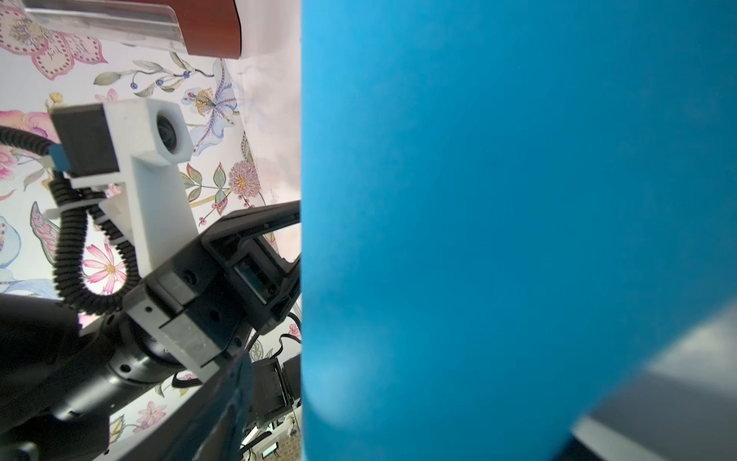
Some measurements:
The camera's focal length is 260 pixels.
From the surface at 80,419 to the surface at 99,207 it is 12.3 centimeters.
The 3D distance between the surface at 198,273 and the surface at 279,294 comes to 4.5 centimeters.
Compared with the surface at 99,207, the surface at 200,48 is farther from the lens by 18.7 centimeters.
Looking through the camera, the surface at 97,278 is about 57.3 centimeters away.
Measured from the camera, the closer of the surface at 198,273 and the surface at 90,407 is the surface at 198,273.
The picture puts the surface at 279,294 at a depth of 15.5 centimeters.
